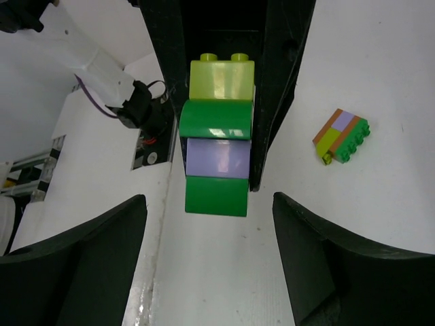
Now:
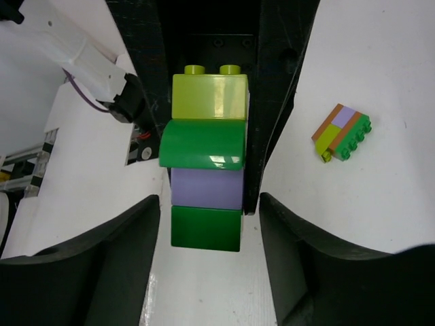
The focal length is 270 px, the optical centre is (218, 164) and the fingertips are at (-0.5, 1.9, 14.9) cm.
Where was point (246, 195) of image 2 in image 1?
[252, 171]
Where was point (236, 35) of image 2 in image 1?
[245, 31]
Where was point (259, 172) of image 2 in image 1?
[263, 149]
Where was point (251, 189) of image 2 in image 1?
[256, 165]
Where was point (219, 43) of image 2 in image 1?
[229, 38]
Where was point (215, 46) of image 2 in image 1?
[226, 41]
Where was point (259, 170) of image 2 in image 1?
[263, 147]
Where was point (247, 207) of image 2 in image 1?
[252, 183]
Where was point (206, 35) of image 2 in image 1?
[219, 31]
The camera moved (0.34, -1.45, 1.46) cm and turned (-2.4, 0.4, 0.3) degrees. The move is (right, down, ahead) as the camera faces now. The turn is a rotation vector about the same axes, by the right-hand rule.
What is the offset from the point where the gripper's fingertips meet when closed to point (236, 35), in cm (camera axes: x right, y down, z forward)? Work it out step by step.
Same point in image 1: (245, 31)
Lens distortion: small, but the point shifts too little to triangulate reliably
Depth by eye ≈ 13.1 cm
Right of the camera = (x - centre x) × depth / focal length = (236 - 218) × 13.1 / 270 = 0.9 cm
Down from the camera = (y - centre y) × depth / focal length = (35 - 164) × 13.1 / 270 = -6.3 cm
Offset = (right, down, depth) - fingertips = (0.9, -6.3, 13.1) - (-0.5, 1.9, 14.9) = (1.4, -8.2, -1.8) cm
Between the fingers? no
